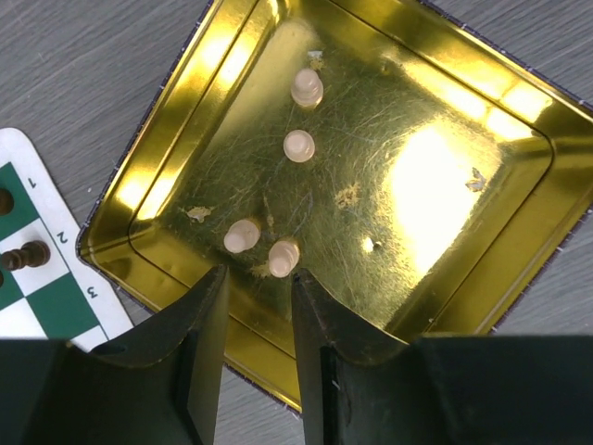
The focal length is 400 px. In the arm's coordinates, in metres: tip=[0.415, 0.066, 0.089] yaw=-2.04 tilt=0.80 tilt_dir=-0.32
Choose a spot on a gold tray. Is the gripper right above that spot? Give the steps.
Gold tray: at (465, 162)
Going straight down, the gripper lands at: (273, 256)
Offset right in the image: about 0.095 m
Offset up in the image: about 0.046 m
Image right, in the arm's axes = (cos(yaw), sin(yaw)) = (cos(-2.04), sin(-2.04)) = (-0.452, -0.892)
Image up, in the arm's axes = (-sin(yaw), cos(yaw)) = (0.892, -0.452)
Move = offset right * image right + offset up * image up = 0.095 * (-0.452, -0.892) + 0.046 * (0.892, -0.452) = (-0.002, -0.106) m
New position = tip + move = (0.415, 0.066) + (-0.002, -0.106) = (0.413, -0.040) m
Distance to move = sqrt((-0.002)^2 + (-0.106)^2) = 0.106 m
Lined up (within 0.02 m)? 0.106 >= 0.02, so no
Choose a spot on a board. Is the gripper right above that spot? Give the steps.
Board: at (53, 301)
Going straight down, the gripper lands at: (273, 256)
Offset right in the image: about -0.139 m
Offset up in the image: about -0.035 m
Image right, in the arm's axes = (cos(yaw), sin(yaw)) = (cos(-2.04), sin(-2.04)) = (-0.452, -0.892)
Image up, in the arm's axes = (-sin(yaw), cos(yaw)) = (0.892, -0.452)
Move = offset right * image right + offset up * image up = -0.139 * (-0.452, -0.892) + (-0.035) * (0.892, -0.452) = (0.032, 0.140) m
New position = tip + move = (0.415, 0.066) + (0.032, 0.140) = (0.447, 0.206) m
Distance to move = sqrt(0.032^2 + 0.140^2) = 0.144 m
Lined up (within 0.02 m)? 0.144 >= 0.02, so no
